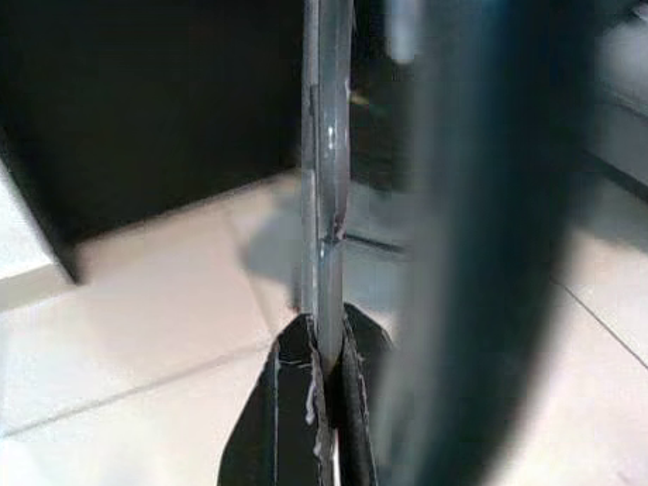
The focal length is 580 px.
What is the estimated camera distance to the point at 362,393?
7.8cm

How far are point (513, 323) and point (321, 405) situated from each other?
1.14 inches

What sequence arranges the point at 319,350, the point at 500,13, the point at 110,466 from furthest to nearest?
the point at 110,466 → the point at 319,350 → the point at 500,13

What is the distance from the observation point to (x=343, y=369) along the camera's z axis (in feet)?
0.28

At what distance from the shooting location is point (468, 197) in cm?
6.9

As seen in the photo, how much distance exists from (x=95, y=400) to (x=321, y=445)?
0.98 metres

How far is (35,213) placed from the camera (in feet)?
3.47

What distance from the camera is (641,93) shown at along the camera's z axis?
948mm

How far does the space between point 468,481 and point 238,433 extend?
29 mm

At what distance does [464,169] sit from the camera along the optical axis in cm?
6.7

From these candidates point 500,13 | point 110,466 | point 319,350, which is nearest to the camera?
point 500,13

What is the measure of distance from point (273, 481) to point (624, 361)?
39.38 inches

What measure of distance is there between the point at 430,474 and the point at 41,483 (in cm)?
95.8

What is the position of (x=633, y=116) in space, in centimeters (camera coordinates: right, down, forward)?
(51.5, -21.2, 98.6)

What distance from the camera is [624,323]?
98.0 cm

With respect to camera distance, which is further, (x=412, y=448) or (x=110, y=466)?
(x=110, y=466)

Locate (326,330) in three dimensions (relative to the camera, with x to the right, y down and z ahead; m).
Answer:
(0.000, 0.013, 0.088)

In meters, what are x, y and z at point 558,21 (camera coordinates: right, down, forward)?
(0.026, -0.025, 0.065)

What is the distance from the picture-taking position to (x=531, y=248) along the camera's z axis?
0.08 meters

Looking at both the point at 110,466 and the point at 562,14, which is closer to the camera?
the point at 562,14

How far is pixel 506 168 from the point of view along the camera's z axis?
6.5cm
